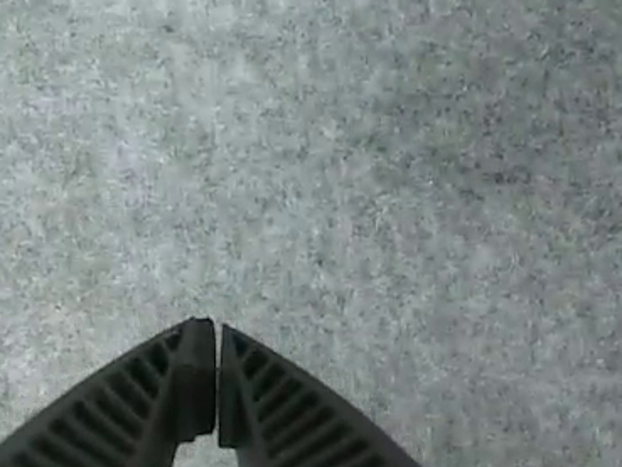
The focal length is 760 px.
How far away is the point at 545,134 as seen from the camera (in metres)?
0.22

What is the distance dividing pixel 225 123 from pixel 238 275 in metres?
0.04

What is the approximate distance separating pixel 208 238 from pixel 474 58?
0.09m

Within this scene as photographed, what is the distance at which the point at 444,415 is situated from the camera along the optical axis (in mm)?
220

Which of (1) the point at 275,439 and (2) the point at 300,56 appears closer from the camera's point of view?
(1) the point at 275,439

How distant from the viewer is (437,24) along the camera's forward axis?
21.9 cm

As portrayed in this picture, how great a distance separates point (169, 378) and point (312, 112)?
0.396 feet

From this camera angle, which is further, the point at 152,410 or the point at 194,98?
the point at 194,98

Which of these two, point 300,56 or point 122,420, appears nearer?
point 122,420

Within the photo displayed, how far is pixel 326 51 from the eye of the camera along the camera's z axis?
0.22 m

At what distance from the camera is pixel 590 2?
218mm

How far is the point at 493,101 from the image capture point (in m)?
0.22

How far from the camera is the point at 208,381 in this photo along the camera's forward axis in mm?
122

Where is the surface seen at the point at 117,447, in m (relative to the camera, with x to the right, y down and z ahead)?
(-0.026, 0.028, 0.100)

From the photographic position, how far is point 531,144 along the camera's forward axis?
0.718ft

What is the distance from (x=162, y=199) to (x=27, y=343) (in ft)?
0.19

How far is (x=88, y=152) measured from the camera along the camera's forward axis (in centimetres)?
22.1

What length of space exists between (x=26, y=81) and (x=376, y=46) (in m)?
0.10

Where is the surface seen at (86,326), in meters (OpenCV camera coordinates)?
(-0.066, 0.027, 0.221)

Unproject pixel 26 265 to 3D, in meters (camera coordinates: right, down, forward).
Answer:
(-0.085, 0.010, 0.222)

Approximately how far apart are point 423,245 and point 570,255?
0.133 feet
